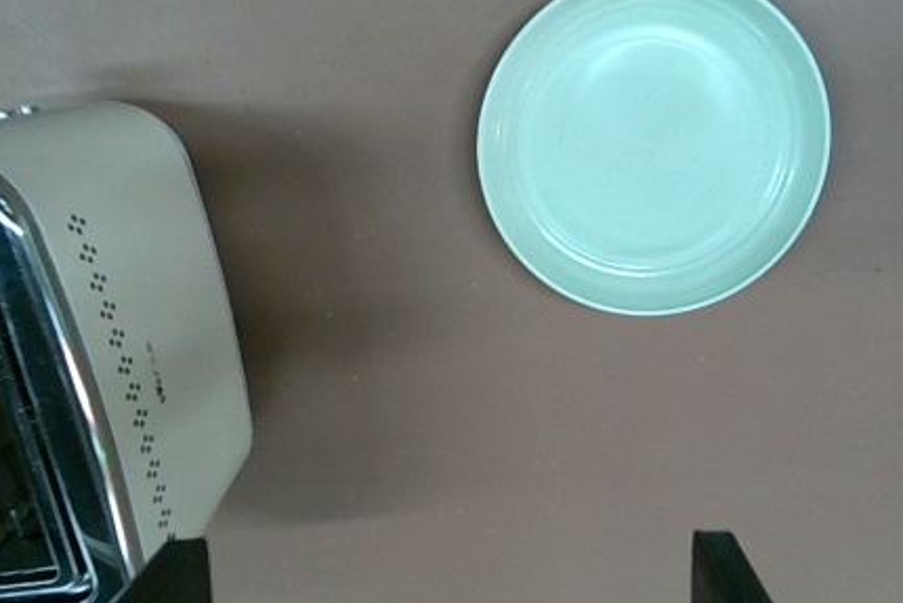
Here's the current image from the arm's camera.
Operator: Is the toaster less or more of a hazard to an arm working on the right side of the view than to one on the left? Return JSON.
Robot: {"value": "less"}
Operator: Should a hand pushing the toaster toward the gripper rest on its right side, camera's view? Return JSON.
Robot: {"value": "no"}
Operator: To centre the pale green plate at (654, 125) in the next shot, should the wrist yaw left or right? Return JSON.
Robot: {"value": "right"}
